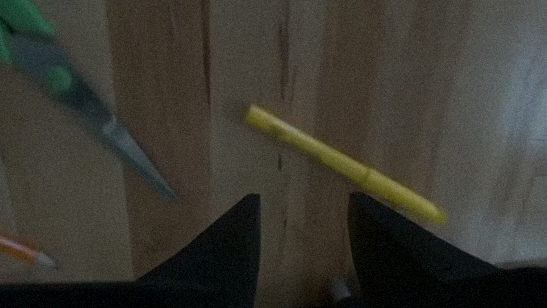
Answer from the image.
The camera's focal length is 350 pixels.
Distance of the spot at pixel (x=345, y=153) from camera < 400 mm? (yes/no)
yes
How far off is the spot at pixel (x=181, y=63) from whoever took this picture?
156 mm
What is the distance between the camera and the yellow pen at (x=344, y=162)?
187 mm
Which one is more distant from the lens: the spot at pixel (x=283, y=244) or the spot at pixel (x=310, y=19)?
the spot at pixel (x=283, y=244)
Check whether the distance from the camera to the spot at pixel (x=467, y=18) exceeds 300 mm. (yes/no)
no
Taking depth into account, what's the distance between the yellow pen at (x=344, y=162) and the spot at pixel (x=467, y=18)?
99 mm
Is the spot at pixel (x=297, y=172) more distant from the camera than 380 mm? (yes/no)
no
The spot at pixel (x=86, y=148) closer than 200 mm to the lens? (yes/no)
yes
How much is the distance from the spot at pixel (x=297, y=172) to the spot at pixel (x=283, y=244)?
46 mm
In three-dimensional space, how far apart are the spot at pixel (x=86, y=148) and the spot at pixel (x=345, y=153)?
130 mm
